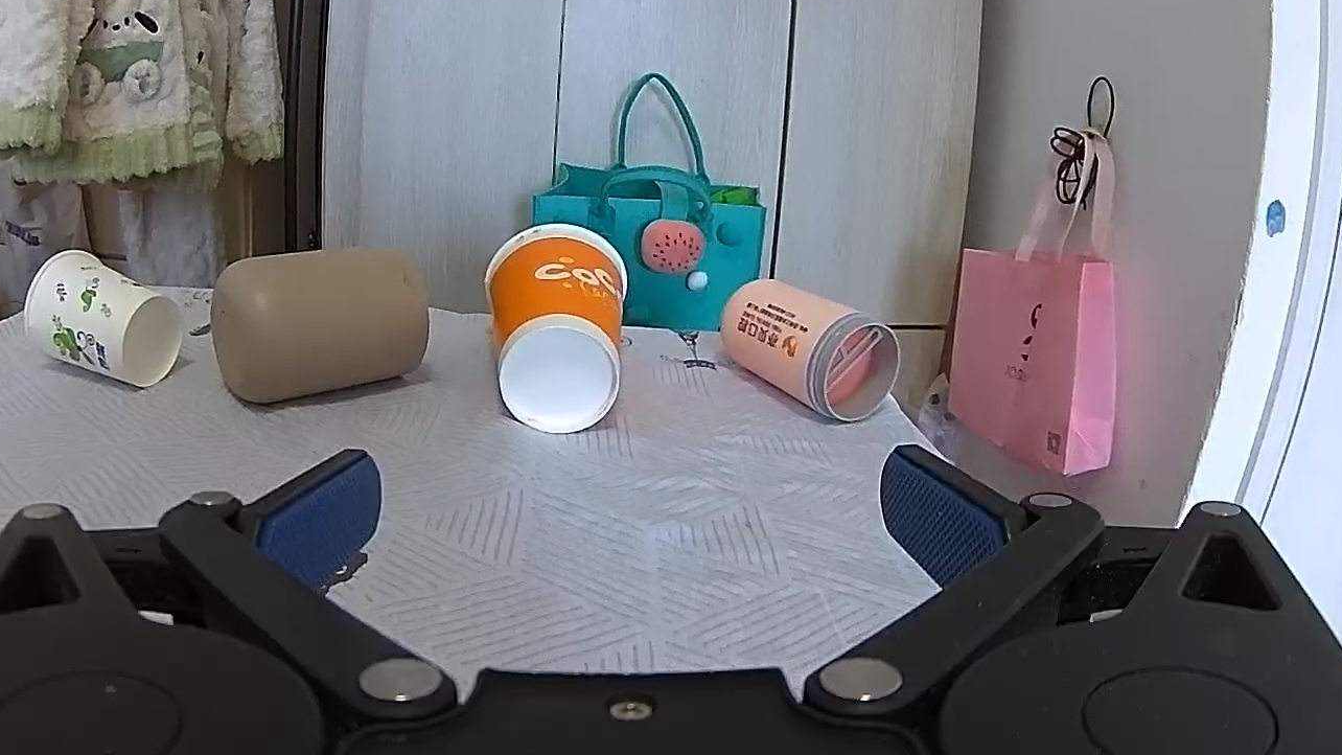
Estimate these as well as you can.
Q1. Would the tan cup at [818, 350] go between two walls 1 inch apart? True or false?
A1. false

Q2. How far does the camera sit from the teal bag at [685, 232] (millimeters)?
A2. Roughly 950 millimeters.

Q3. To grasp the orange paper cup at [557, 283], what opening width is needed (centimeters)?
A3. Looks like 6.5 centimeters.

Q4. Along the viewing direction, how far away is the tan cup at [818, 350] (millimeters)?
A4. About 408 millimeters from the camera.

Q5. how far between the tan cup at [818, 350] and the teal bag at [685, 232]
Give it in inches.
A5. Around 21.7 inches, point to point.

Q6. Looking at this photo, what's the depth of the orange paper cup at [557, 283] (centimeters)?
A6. I'd say 40.8 centimeters.

